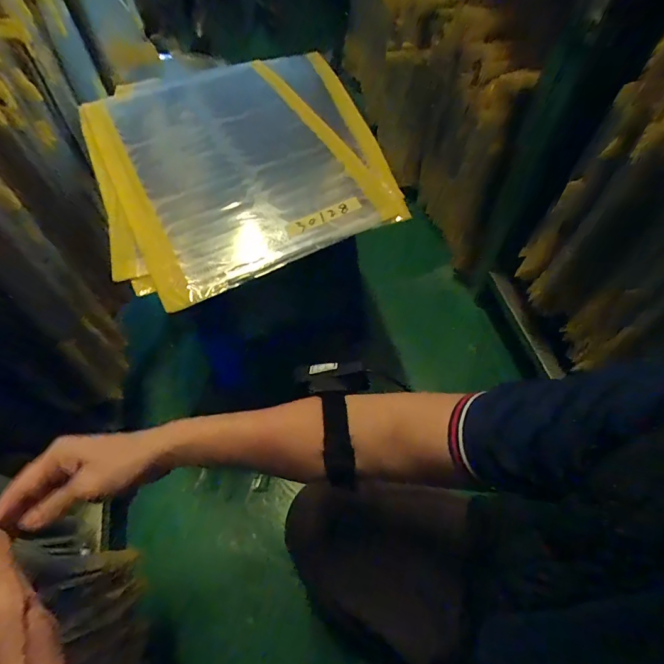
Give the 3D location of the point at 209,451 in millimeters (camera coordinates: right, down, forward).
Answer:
(-102, 100, 347)

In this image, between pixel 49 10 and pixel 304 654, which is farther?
pixel 49 10

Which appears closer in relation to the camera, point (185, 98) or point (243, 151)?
point (243, 151)

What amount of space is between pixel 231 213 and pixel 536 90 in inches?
14.41

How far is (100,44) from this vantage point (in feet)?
3.38

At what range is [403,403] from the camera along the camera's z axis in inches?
14.01

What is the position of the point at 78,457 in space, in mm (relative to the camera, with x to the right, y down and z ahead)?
(-199, 98, 326)

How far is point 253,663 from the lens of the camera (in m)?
0.52

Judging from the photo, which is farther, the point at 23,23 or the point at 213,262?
the point at 23,23

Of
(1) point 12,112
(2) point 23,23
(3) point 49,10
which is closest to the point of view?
(1) point 12,112

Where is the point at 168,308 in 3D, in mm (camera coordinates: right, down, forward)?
(-184, -27, 463)

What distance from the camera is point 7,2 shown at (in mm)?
565

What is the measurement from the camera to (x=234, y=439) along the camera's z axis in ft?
1.14

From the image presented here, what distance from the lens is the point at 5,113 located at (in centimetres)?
48.0

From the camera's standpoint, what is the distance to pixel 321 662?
1.630 ft

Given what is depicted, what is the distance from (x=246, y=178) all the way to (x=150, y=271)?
17.7cm

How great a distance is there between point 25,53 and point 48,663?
0.69 meters

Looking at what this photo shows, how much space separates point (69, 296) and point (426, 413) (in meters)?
0.47

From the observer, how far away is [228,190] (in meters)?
0.54

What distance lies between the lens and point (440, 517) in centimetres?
52.0

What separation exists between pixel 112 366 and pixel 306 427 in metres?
0.38

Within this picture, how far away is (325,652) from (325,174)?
59.7cm

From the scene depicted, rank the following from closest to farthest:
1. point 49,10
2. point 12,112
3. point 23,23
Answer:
point 12,112 < point 23,23 < point 49,10
